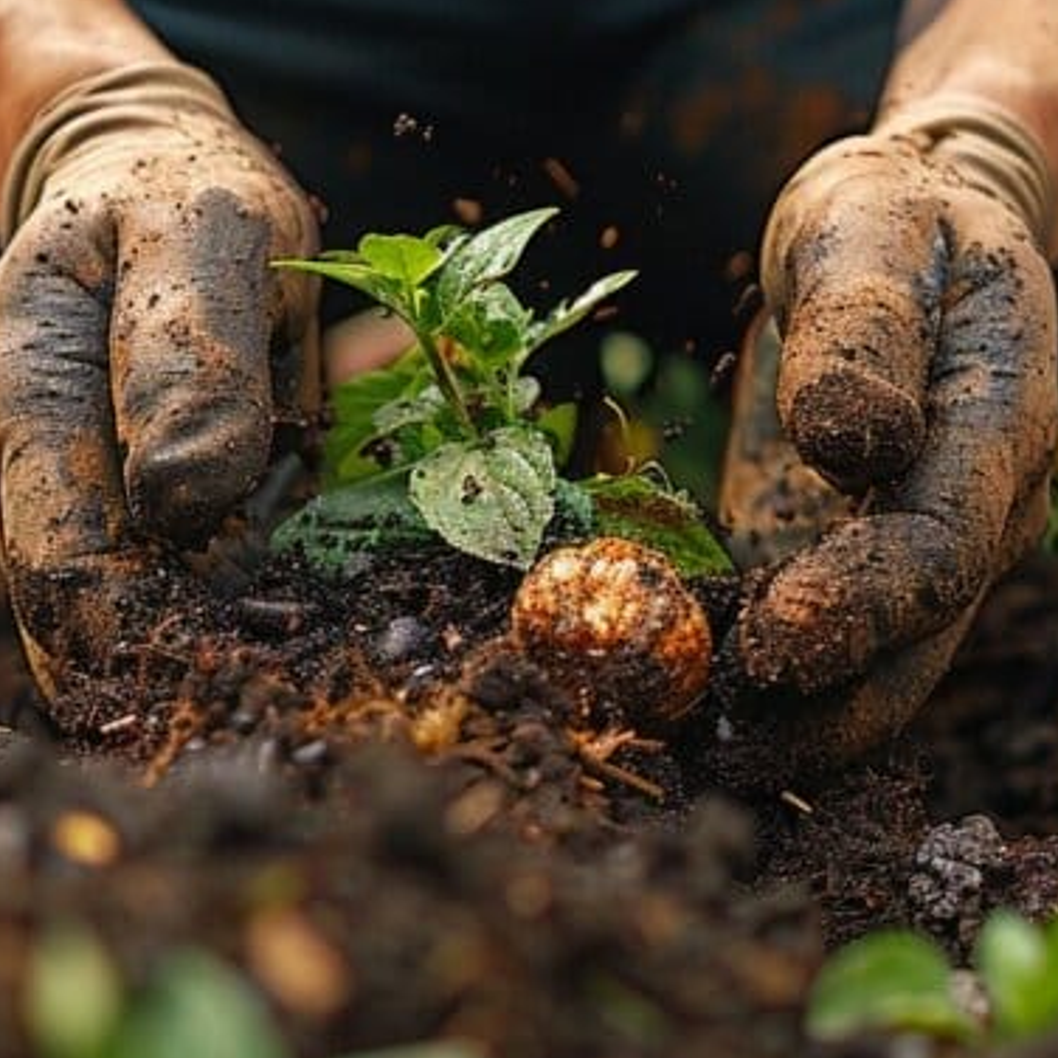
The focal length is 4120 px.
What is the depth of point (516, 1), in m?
1.542
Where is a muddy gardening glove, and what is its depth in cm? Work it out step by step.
Position in the image: (887, 423)
Edges: (808, 769), (958, 102)
Apparent span = √((958 - 808)² + (769 - 102)²) = 684 px
True span ≈ 18.3 cm
Distance = focal length × true span / apparent span = 4120 × 18.3 / 684 = 110.2 cm
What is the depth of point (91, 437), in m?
1.095
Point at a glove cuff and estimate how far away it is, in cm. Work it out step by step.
Position in the image: (105, 119)
Edges: (7, 173), (204, 71)
Apparent span = √((204 - 7)² + (173 - 71)²) = 222 px
True span ≈ 6.4 cm
Distance = focal length × true span / apparent span = 4120 × 6.4 / 222 = 118.8 cm
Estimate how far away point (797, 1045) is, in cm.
84.6
